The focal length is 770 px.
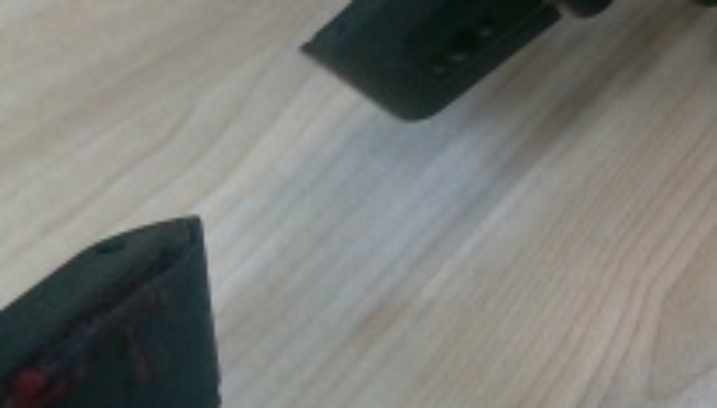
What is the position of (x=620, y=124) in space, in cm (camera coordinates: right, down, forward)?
(6.8, -2.1, 19.0)

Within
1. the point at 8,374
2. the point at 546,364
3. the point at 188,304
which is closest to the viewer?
the point at 8,374

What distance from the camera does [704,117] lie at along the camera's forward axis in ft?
0.621

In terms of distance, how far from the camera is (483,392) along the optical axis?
0.513 ft

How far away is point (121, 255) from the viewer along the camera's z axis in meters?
0.084

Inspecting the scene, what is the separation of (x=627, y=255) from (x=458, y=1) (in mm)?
80

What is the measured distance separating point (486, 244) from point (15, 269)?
0.103 metres

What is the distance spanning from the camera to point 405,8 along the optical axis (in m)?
0.124

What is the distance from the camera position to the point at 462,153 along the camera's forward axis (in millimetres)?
189

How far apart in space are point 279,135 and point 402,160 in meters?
0.031

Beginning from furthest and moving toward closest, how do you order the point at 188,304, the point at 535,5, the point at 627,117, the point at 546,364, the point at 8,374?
the point at 627,117 → the point at 546,364 → the point at 535,5 → the point at 188,304 → the point at 8,374

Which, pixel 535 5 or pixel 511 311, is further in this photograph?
pixel 511 311

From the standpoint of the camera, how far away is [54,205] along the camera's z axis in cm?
18.9

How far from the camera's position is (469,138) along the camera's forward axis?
0.627ft

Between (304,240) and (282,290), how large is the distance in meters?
0.013

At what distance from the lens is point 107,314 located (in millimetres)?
73

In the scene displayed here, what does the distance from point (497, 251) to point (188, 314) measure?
10.1 cm

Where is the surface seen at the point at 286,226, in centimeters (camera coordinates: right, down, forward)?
(-1.5, 0.5, 18.1)

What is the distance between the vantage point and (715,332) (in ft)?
0.518

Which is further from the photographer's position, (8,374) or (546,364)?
(546,364)

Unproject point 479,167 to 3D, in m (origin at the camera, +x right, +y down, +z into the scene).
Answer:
(0.030, -0.009, 0.187)

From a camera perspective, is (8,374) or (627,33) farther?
(627,33)

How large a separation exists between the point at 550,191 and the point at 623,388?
0.051m
